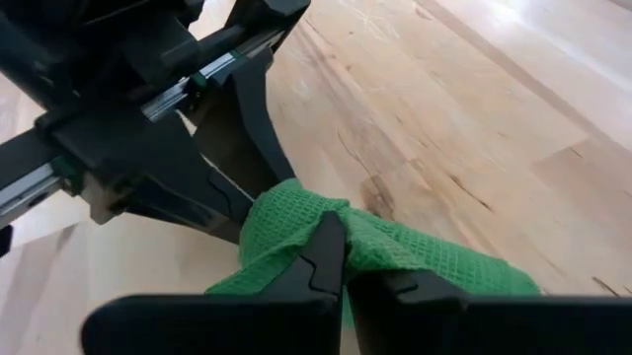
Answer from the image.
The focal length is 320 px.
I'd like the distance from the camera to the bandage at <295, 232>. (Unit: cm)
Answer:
10.2 cm, roughly.
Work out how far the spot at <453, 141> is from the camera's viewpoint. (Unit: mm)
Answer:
The spot at <453, 141> sits about 171 mm away.
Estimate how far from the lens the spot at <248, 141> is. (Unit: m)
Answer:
That's 0.110 m.
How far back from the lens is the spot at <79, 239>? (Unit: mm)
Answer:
157 mm from the camera.
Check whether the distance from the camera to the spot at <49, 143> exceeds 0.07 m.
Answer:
yes
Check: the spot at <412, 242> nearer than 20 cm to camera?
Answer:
yes
